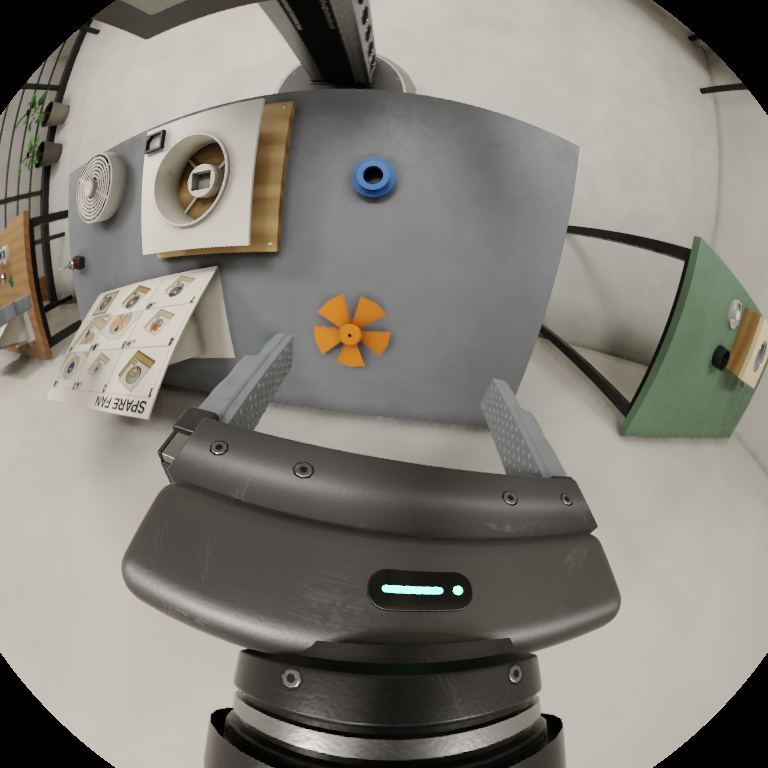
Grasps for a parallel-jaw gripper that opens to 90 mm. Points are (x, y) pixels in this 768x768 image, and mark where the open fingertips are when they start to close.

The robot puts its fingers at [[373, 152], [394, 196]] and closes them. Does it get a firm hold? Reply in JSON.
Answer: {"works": true}

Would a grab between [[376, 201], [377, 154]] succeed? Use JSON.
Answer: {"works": true}

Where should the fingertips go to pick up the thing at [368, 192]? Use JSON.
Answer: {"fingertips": [[347, 187], [401, 169]]}

